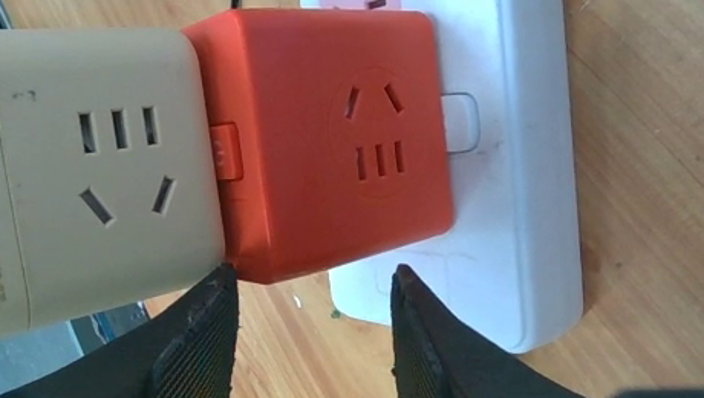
Question: Depth-wise, the surface at (495, 365) or the surface at (462, 300): which comes first?
1: the surface at (495, 365) 2: the surface at (462, 300)
Answer: 1: the surface at (495, 365)

Question: Depth-wise, the surface at (146, 132) or the surface at (74, 369): which comes first?
1: the surface at (74, 369) 2: the surface at (146, 132)
Answer: 1: the surface at (74, 369)

Question: What depth would a depth sensor at the camera report for the surface at (415, 143)?
1: 164 millimeters 2: 30 millimeters 3: 53 millimeters 4: 93 millimeters
Answer: 1: 164 millimeters

Question: So how far away from us is the surface at (352, 78) in this picture?
1: 151 millimeters 2: 103 millimeters
Answer: 1: 151 millimeters

Question: If you measured straight from the surface at (415, 143) to the surface at (683, 383) with a ruler, what would you get?
1: 131 millimeters 2: 46 millimeters 3: 92 millimeters 4: 65 millimeters
Answer: 3: 92 millimeters

Question: What is the depth value of the surface at (683, 383)?
1: 99 millimeters 2: 290 millimeters 3: 170 millimeters
Answer: 3: 170 millimeters

Question: Please determine how far apart the surface at (462, 300) and the surface at (146, 132) are.
1: 95 millimeters 2: 191 millimeters 3: 135 millimeters
Answer: 1: 95 millimeters

Question: Can you measure the surface at (495, 365) to the surface at (352, 78)?
1: 30 millimeters 2: 18 millimeters 3: 50 millimeters 4: 82 millimeters
Answer: 4: 82 millimeters

